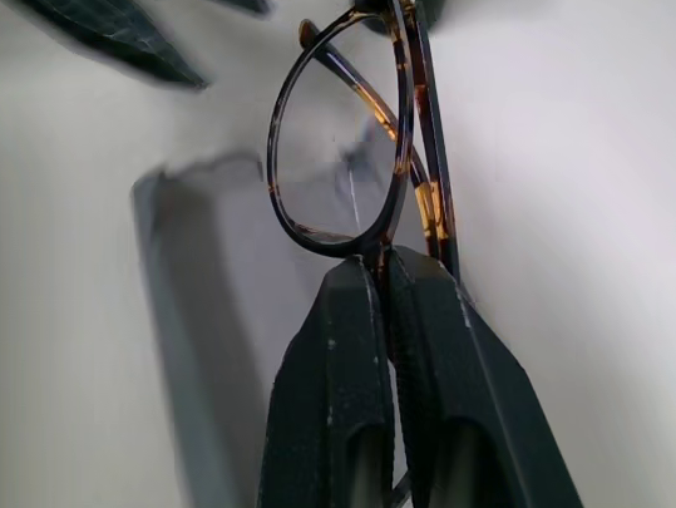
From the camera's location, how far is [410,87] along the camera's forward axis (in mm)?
94

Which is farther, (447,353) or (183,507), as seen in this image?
(183,507)

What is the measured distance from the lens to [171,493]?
0.541 ft

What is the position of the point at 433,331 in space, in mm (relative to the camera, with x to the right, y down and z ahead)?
(13, 10, 67)

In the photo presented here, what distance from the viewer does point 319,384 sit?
0.064 meters

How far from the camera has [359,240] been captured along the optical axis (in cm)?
9.6

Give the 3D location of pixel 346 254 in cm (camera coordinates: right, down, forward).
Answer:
(0.2, 0.0, 10.1)

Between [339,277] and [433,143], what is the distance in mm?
34

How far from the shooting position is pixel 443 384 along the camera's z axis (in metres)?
0.061

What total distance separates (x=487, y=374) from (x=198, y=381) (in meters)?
0.145

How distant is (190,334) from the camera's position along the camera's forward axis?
0.639ft

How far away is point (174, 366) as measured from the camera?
0.614ft

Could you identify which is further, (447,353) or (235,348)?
(235,348)

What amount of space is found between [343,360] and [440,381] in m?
0.013

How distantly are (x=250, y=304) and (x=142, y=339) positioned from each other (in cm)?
4.4

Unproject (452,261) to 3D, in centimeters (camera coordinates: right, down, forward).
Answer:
(2.2, 0.1, 9.5)

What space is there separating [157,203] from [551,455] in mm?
200

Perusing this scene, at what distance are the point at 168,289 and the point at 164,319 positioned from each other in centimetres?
1.3

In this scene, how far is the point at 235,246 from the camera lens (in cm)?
21.7

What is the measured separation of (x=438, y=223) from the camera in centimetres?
9.5
